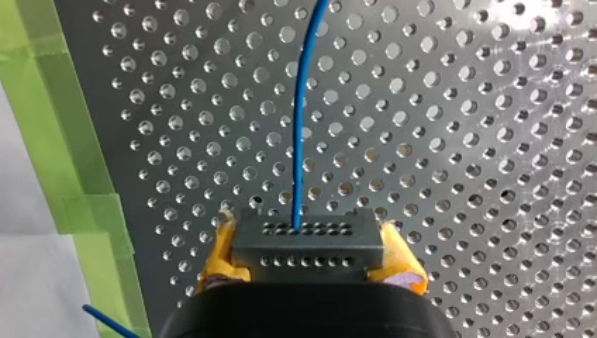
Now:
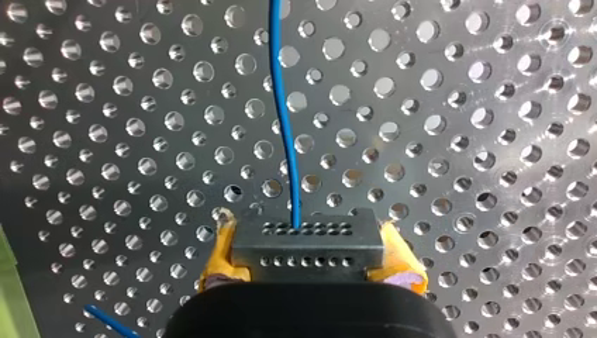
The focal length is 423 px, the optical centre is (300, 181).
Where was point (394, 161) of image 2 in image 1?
[440, 167]
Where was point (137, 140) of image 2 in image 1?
[243, 153]
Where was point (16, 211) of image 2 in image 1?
[139, 210]
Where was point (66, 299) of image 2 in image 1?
[172, 281]
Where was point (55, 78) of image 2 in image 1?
[183, 107]
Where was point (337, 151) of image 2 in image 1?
[396, 160]
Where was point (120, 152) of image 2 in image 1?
[228, 163]
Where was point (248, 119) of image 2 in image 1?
[330, 136]
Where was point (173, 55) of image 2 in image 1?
[276, 90]
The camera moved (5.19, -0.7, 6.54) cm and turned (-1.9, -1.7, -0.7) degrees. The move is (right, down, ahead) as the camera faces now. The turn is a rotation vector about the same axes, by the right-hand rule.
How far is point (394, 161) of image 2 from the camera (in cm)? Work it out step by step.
In image 1: (440, 167)
Lens distortion: small
Without the rotation = (440, 167) rotated by (1.9, 1.7, 0.7) degrees = (455, 155)
Disparity in x = 455 - 394 = 61 px
Pixels from centre = 455 - 300 = 155 px
Depth = (focal length · move right - pixels from centre · move ahead) / disparity = (423 · 5.19 - 155 · 6.54) / 61 = (2195.37 - 1013.7) / 61 = 1181.67 / 61 = 19.4 cm
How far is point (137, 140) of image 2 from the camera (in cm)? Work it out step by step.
In image 1: (243, 153)
Lens distortion: small
Without the rotation = (243, 153) rotated by (1.9, 1.7, 0.7) degrees = (256, 138)
Disparity in x = 256 - 137 = 119 px
Pixels from centre = 256 - 300 = -44 px
Depth = (focal length · move right - pixels from centre · move ahead) / disparity = (423 · 5.19 - (-44) · 6.54) / 119 = (2195.37 - (-287.76)) / 119 = 2483.13 / 119 = 20.9 cm
